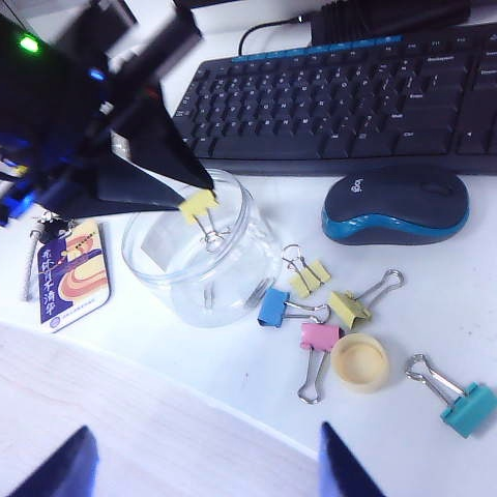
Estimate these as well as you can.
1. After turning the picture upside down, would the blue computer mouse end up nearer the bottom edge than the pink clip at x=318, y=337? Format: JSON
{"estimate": "yes"}
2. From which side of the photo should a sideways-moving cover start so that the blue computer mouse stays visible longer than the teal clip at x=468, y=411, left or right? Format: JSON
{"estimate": "right"}
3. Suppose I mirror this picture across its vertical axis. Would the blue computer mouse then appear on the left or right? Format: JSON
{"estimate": "left"}
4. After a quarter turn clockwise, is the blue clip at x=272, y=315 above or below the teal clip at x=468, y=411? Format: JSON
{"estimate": "above"}
